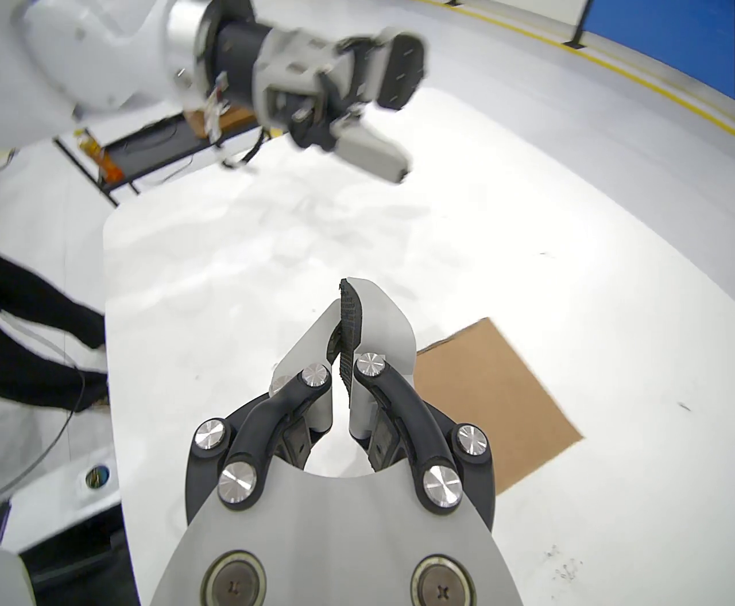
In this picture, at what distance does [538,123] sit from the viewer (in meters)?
1.46

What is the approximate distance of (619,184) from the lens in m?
1.19

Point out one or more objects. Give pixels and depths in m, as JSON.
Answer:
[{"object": "carton", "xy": [493, 402], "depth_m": 0.223}]

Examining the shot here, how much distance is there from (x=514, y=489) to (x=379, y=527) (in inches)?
8.07

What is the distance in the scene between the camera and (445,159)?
370 millimetres

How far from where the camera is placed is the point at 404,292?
0.28 m

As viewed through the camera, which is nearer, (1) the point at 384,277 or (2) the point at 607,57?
(1) the point at 384,277

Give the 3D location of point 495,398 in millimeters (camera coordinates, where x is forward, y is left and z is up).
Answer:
(225, -124, -78)

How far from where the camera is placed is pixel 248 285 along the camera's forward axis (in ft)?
1.00

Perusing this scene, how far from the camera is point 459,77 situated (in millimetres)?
1786

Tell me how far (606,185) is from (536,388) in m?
1.59

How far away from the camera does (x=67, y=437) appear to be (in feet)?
2.95

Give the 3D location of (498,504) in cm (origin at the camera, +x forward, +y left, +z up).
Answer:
(19.2, -11.1, -14.3)

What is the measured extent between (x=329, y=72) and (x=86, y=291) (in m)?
1.54

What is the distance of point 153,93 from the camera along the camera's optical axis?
0.643 feet

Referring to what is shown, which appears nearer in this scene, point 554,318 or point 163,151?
point 554,318

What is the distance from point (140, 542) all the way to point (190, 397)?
10.8 cm
